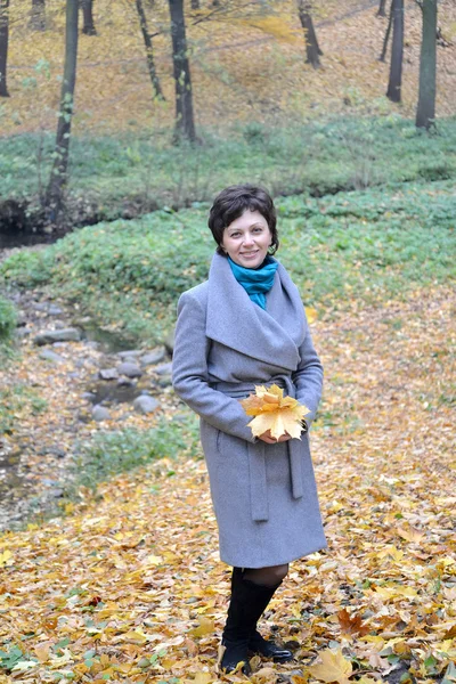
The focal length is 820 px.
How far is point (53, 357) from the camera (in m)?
10.922
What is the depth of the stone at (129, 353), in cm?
1114.1
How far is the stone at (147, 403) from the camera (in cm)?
932.0
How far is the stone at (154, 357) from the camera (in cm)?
1091.4
